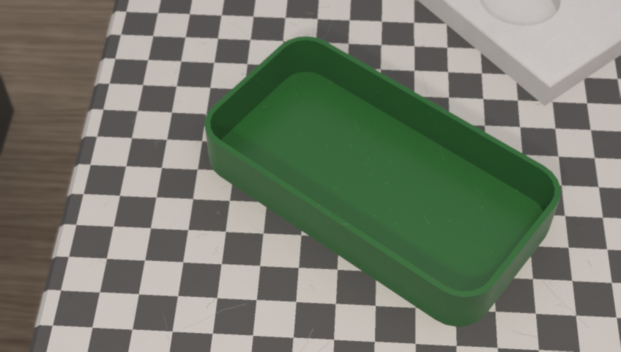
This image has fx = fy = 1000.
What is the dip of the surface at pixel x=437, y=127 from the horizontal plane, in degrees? 90 degrees
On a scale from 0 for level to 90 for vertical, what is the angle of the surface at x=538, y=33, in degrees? 0 degrees
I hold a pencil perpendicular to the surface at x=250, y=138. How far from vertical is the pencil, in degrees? 0 degrees
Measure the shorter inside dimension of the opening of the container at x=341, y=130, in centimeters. 5.5 centimetres
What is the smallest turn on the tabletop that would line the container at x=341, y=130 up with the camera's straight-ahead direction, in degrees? 51 degrees
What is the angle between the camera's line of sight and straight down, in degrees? 36 degrees
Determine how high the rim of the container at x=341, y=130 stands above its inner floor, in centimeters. 1.7 centimetres
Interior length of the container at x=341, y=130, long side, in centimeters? 10.7 centimetres
